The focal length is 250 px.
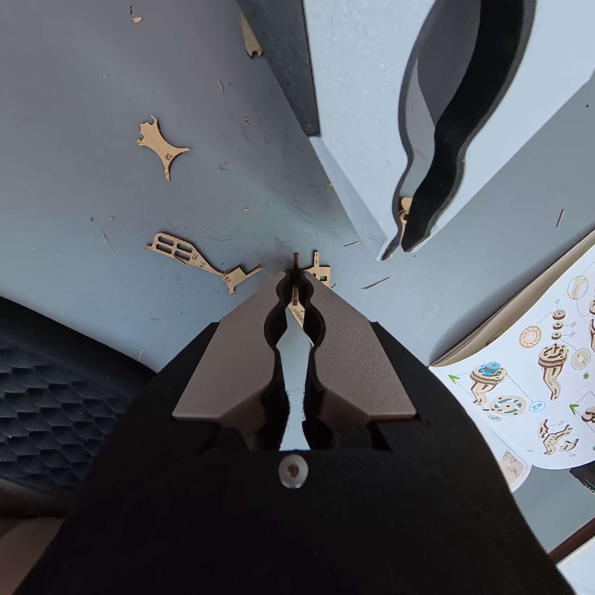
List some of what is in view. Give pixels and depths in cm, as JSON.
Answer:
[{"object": "counter", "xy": [80, 96], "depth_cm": 12.7}]

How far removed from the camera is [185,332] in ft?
0.553

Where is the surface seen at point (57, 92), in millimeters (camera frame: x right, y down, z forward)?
(-122, -104, 127)

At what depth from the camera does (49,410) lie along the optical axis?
0.535 feet

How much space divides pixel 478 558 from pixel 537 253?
186 mm

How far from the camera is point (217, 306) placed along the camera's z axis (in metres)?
0.164

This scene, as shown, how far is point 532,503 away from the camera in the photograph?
0.226 m

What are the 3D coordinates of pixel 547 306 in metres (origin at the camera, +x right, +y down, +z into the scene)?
(0.155, 0.005, 0.155)

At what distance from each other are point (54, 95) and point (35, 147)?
29 millimetres

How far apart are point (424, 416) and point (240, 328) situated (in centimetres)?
6.4

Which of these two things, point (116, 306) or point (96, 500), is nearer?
point (96, 500)

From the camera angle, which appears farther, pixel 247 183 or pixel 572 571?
pixel 572 571

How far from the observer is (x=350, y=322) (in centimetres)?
9.6

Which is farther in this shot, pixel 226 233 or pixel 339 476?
pixel 226 233

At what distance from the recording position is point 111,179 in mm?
139

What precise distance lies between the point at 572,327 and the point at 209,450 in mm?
223

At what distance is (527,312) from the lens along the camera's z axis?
6.06 inches

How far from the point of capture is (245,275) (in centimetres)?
15.6
